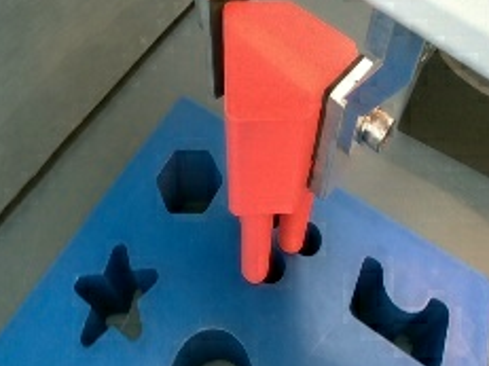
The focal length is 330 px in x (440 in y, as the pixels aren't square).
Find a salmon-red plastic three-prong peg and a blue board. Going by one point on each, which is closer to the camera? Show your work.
Salmon-red plastic three-prong peg: pixel (282, 62), depth ≈ 12.2 cm
Blue board: pixel (373, 343), depth ≈ 17.4 cm
Compare the depths: 12.2 < 17.4
Answer: salmon-red plastic three-prong peg
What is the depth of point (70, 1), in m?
0.29
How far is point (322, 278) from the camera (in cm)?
19.0
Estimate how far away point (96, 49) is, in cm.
30.9
